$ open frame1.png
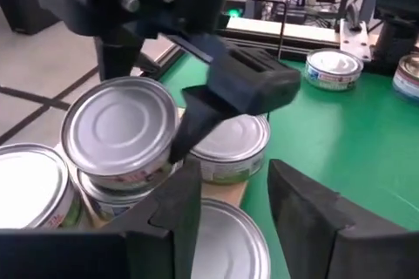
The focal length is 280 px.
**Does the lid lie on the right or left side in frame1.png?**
left

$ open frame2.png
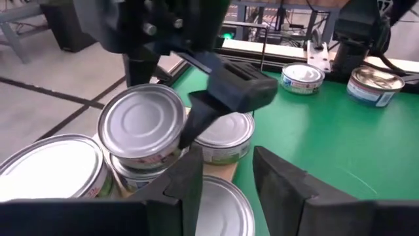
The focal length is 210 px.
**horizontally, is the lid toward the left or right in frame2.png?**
left

